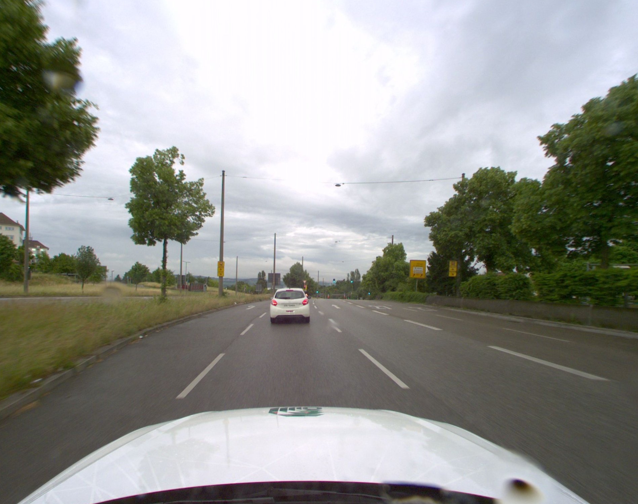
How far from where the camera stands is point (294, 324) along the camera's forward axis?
41.7 ft

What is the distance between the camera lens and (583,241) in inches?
773

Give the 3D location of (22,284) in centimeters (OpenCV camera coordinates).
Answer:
(-5983, 629, 6011)

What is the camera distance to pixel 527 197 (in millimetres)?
18567

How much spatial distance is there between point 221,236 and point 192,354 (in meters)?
23.4

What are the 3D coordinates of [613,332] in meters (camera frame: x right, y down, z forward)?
(10.31, 2.88, 12.23)

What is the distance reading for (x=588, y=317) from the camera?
46.1 ft

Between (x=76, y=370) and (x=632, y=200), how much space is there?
2152 cm

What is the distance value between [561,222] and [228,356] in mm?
18838

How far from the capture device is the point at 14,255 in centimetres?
3650

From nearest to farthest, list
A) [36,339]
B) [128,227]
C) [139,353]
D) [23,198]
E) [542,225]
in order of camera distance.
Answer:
[36,339]
[139,353]
[23,198]
[128,227]
[542,225]

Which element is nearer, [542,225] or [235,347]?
[235,347]

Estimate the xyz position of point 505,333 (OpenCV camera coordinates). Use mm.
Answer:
(6146, 2721, 11197)

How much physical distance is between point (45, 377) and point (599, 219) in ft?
69.4

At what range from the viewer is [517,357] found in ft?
23.1

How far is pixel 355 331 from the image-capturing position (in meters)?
10.8

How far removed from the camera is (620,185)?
15.7 meters

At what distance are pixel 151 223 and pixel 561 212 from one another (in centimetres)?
2078

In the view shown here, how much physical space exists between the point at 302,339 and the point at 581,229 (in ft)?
49.9

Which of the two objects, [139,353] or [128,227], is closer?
[139,353]

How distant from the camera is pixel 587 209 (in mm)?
16893

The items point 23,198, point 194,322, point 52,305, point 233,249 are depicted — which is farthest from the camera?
point 233,249
